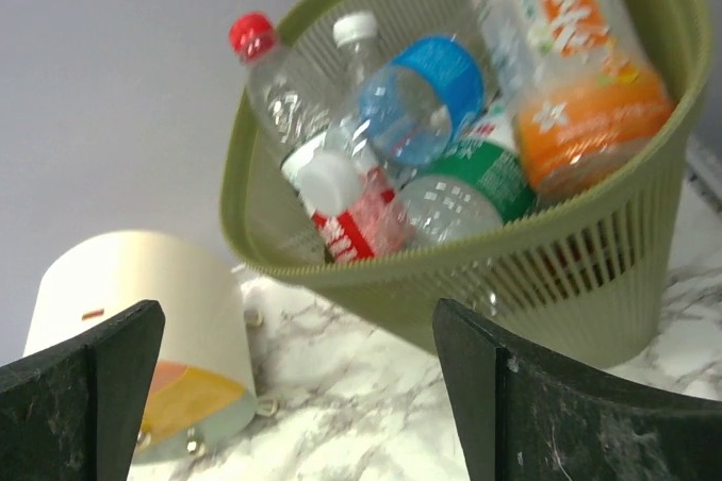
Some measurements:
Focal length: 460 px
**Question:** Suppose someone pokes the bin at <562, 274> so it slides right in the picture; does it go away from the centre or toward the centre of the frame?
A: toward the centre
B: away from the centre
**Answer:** B

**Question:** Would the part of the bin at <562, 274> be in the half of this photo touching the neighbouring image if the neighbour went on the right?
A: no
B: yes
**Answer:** B

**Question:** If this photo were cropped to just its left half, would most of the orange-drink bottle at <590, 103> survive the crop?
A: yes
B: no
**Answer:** B

